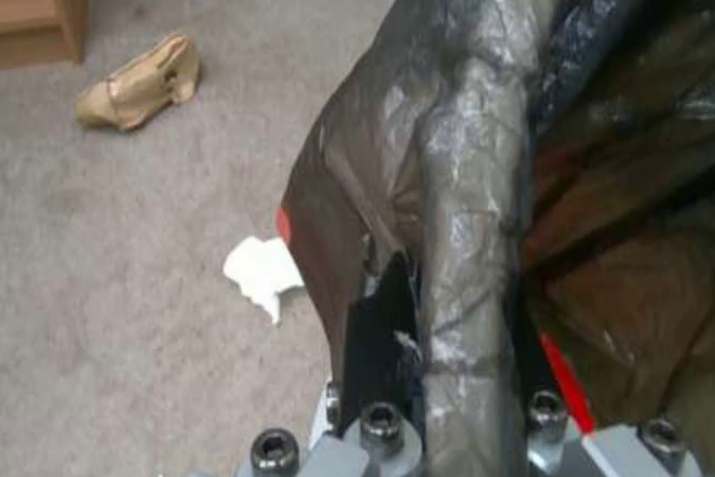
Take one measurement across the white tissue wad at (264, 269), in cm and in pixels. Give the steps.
Physical size ≈ 8.1 cm
Edges: (238, 243), (286, 291)
Size in pixels = √((286 - 238)² + (291 - 243)²) = 68 px
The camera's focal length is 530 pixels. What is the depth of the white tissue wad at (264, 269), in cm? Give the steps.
Distance from the camera = focal length × physical size / size in pixels = 530 × 8.1 / 68 = 63.1 cm
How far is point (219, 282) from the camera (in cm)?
67.6
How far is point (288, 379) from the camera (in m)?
0.61
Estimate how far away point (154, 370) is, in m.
0.61
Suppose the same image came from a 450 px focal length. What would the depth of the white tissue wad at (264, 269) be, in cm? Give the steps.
Distance from the camera = focal length × physical size / size in pixels = 450 × 8.1 / 68 = 53.6 cm
